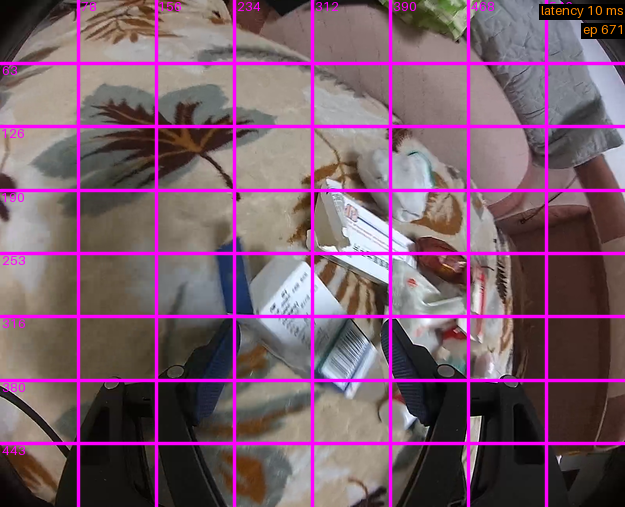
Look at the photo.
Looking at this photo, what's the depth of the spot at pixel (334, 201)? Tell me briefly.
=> Roughly 14.8 cm.
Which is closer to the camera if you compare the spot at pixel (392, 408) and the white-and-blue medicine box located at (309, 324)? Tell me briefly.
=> It looks like the white-and-blue medicine box located at (309, 324) is nearer.
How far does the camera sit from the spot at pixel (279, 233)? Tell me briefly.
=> Depth: 14.9 cm.
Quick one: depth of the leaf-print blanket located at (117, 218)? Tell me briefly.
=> Close to 9.6 cm.
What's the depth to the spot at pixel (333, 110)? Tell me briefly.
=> Close to 21.7 cm.
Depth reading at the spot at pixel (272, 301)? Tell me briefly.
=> Looks like 9.5 cm.
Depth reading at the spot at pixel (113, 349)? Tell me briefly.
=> 8.1 cm or so.
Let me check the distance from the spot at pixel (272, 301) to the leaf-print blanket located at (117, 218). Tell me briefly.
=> roughly 9.5 cm
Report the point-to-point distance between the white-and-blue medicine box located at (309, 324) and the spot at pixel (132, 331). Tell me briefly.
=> Just about 8.7 cm.
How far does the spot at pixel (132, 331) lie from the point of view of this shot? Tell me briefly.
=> That's 8.8 cm.
